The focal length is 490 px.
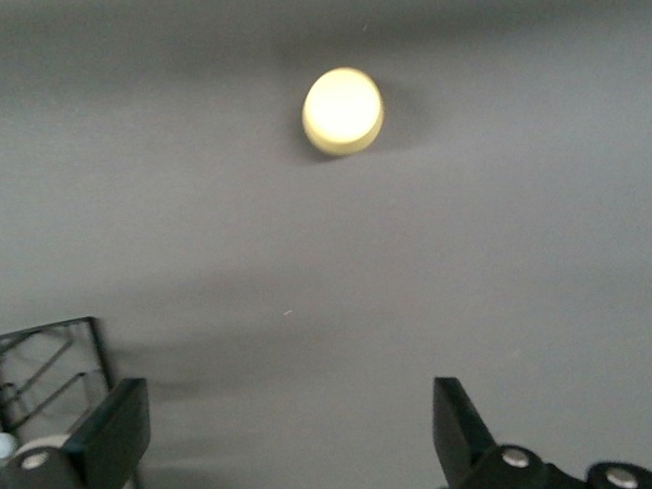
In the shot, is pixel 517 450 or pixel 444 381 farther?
pixel 444 381

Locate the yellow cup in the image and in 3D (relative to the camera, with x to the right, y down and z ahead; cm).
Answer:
[345,112], at (1.5, -10.4, 38.0)

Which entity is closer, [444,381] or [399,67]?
[444,381]

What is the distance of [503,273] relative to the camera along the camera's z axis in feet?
1.60

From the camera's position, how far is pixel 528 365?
507 mm

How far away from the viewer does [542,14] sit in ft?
1.45

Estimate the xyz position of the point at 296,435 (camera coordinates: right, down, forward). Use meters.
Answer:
(-0.032, 0.206, 0.529)

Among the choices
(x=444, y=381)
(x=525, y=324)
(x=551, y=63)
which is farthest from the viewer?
(x=525, y=324)

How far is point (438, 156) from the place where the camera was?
0.47 m

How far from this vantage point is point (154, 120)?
46.8cm

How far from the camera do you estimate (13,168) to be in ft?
1.58

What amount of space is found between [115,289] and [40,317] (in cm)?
9.2

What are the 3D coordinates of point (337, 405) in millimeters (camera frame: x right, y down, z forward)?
(12, 170, 521)

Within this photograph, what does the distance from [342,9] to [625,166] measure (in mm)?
308

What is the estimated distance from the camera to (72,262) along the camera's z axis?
1.636ft

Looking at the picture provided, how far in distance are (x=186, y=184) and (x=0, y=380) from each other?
306 millimetres

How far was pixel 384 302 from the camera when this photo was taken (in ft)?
1.63

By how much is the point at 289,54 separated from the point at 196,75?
92mm
